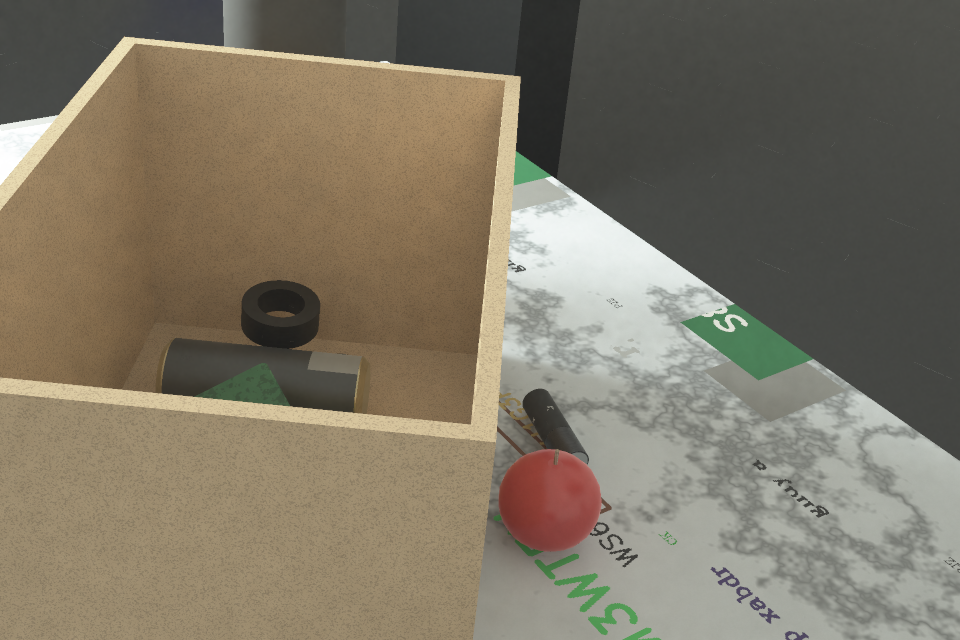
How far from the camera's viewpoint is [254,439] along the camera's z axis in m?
0.491

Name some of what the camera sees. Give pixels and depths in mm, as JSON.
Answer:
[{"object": "battery", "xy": [552, 424], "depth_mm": 825}]

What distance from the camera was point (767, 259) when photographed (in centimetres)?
243.1

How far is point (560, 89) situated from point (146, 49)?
1.640 m

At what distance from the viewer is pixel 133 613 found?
55.0cm

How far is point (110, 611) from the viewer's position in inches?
21.64

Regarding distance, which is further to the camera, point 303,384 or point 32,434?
point 303,384

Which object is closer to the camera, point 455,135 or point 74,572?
point 74,572

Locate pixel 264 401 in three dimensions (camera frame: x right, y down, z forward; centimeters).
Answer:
(-12.9, 4.9, 73.5)

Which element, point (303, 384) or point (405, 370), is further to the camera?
point (405, 370)

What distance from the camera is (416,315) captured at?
0.898 metres

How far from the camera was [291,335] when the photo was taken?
2.689ft

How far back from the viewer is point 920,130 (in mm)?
3041

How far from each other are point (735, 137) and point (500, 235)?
7.854 feet

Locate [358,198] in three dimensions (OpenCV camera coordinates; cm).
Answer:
(-8.4, -8.4, 84.8)

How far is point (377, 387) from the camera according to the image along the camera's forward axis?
34.26 inches

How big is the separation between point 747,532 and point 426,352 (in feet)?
0.887

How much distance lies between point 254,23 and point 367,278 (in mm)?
193
